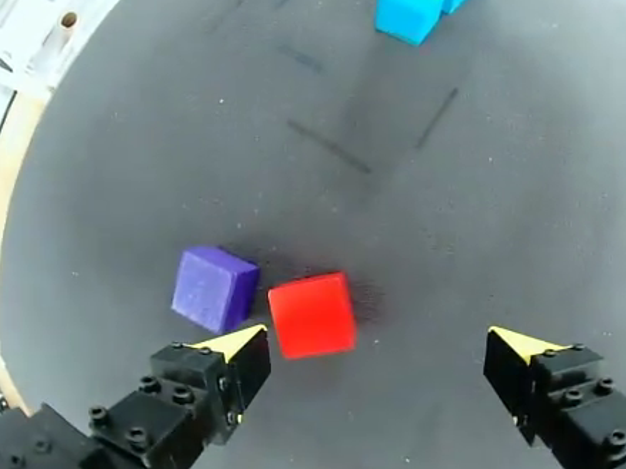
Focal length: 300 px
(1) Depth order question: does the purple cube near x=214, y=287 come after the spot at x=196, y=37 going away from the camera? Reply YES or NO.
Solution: NO
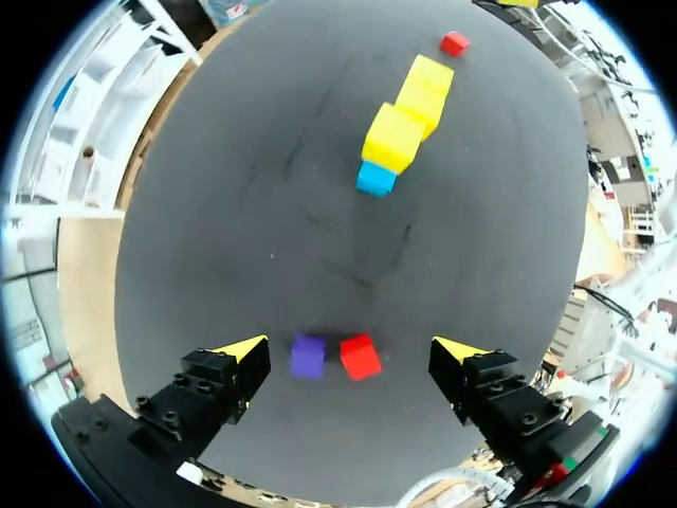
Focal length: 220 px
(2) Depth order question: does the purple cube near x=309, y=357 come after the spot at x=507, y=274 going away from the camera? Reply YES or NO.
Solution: NO
